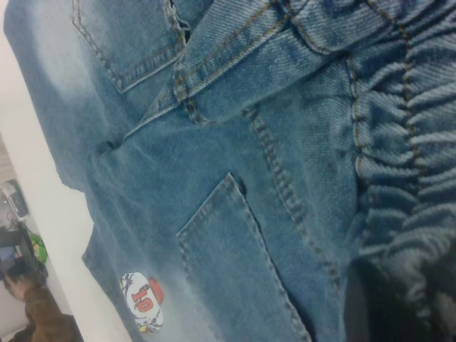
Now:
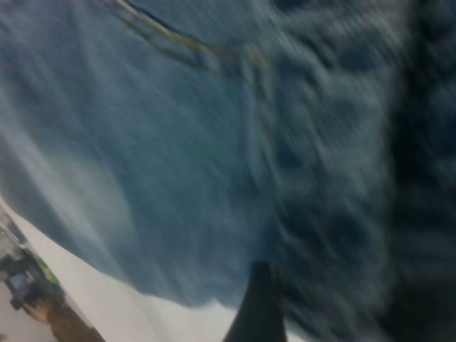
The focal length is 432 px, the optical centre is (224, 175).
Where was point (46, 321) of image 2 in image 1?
[22, 299]
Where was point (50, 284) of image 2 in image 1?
[37, 262]
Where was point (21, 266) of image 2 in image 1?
[12, 239]
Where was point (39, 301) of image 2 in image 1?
[21, 277]
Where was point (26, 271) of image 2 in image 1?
[16, 246]
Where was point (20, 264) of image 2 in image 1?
[12, 237]
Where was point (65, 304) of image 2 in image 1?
[45, 286]
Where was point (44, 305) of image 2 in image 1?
[25, 282]
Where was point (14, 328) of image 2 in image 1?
out of view
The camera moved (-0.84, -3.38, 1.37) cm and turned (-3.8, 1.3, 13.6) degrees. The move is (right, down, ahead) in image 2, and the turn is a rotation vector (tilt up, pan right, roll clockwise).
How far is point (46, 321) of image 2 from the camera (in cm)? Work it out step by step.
Match in image 1: (22, 299)
Lens distortion: small
Without the rotation = (22, 299) rotated by (3.8, -1.3, -13.6) degrees = (46, 314)
Shift in y = 314 − 321 = -7 px, too small to triangulate
Depth ≈ 204.3 cm
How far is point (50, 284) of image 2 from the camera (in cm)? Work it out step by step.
Match in image 1: (37, 262)
Lens distortion: small
Without the rotation = (37, 262) rotated by (3.8, -1.3, -13.6) degrees = (50, 276)
Shift in y = 276 − 284 = -8 px, too small to triangulate
Depth ≈ 193.0 cm
